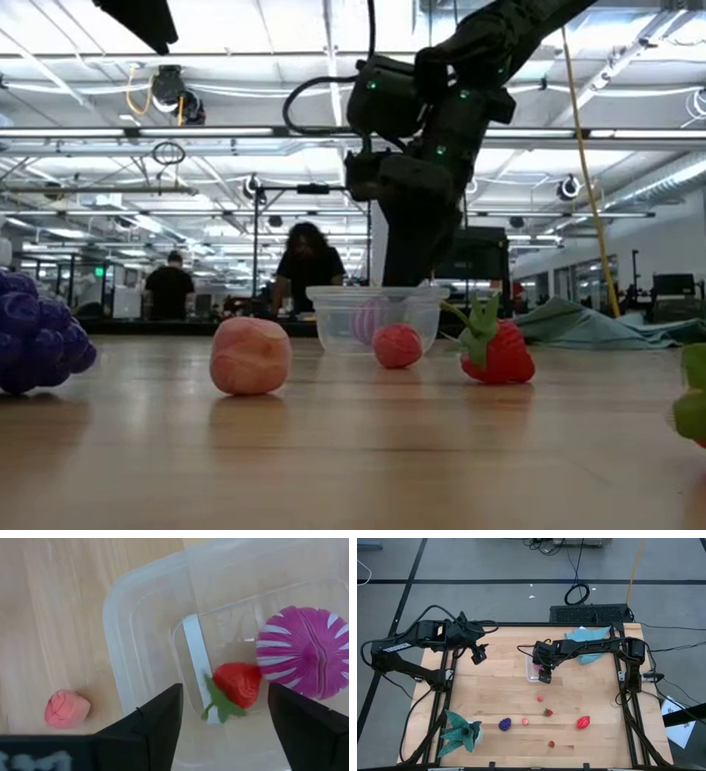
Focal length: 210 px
Q1. From the jaws, how far left or right is the tupperware at (136, 635)?
A1. 66 millimeters to the left to line up with the tupperware at (136, 635).

Q2. Please check if the fingers are aligned to the small red strawberry at (236, 684) within 20 millimeters.
A2. Yes

Q3. what in-plane offset gets the end effector aligned with the pink-and-white striped fruit at (311, 651) in the wrist cam view
A3. Roughly 44 millimeters to the right and 20 millimeters up.

Q4. In the gripper frame, how far must I translate up or down so I'm aligned with the tupperware at (136, 635)?
A4. It's 11 millimeters up.

